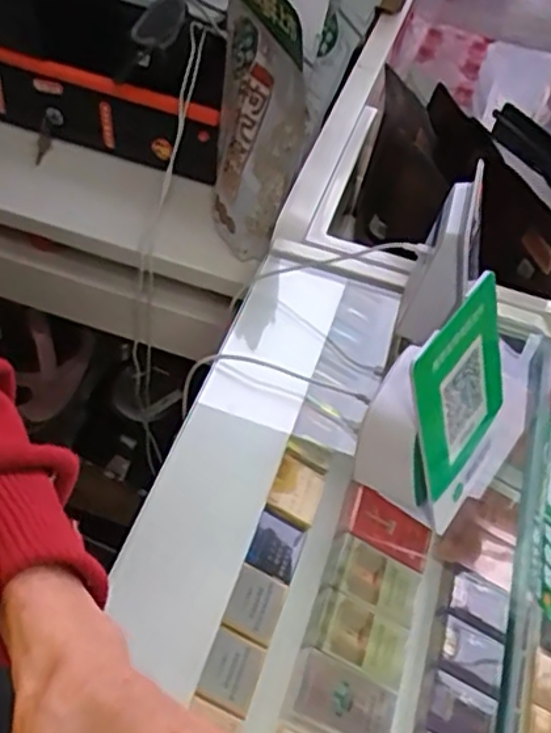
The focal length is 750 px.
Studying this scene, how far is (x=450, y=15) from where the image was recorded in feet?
3.81

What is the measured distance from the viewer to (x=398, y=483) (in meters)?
0.51

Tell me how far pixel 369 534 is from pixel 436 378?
0.948ft

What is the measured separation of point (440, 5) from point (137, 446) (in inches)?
33.88

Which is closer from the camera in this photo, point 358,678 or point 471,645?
point 358,678

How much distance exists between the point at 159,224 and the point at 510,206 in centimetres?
35.4

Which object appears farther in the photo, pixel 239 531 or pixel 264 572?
pixel 264 572

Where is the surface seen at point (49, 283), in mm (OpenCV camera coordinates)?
(-260, -95, 851)

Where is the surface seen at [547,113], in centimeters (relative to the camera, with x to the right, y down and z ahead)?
(45.9, -42.7, 125.9)

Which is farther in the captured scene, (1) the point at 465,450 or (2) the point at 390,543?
(2) the point at 390,543

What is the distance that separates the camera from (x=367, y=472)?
52.8 cm

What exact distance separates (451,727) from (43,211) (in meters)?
0.63

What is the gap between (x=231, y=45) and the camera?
0.70m

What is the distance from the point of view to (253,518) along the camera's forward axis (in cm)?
57.8

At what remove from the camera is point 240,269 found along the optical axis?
2.540ft

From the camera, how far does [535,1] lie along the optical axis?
3.700 feet

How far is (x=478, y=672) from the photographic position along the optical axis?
0.68 m

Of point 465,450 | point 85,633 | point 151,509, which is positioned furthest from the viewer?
point 151,509

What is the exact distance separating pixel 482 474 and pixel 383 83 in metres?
0.43

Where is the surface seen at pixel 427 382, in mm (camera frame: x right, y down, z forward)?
(94, 10, 465)

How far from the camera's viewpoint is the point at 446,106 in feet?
2.45

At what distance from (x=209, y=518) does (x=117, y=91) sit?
0.46 metres

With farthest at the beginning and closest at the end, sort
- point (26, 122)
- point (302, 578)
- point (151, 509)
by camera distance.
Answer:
point (26, 122), point (302, 578), point (151, 509)
